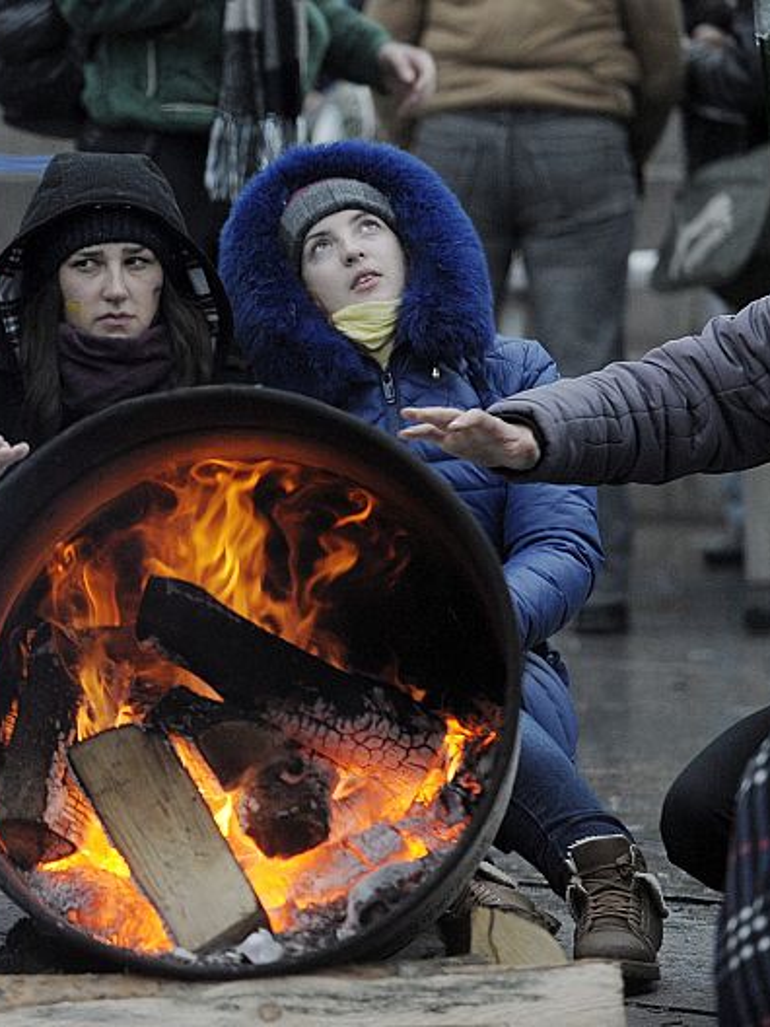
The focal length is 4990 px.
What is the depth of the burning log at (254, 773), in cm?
712.9
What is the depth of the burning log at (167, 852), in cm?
681.2
